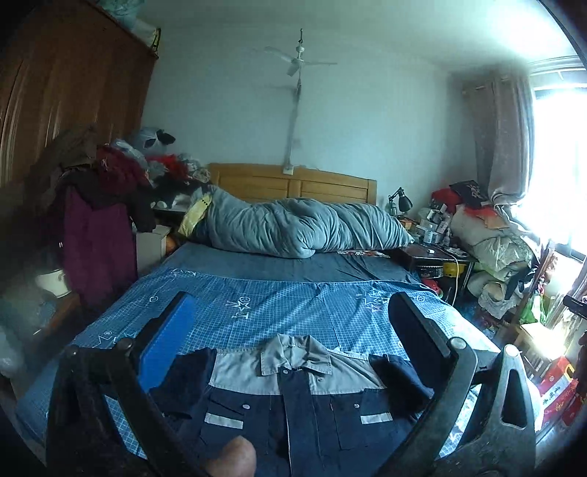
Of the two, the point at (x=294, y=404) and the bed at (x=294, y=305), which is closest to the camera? point at (x=294, y=404)
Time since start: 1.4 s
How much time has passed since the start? 1.4 s
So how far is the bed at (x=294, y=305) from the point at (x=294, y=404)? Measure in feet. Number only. 1.5
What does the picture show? A gripper is held over a shirt or jacket laid out on a bed in a cluttered bedroom.
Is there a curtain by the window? Yes, there is.
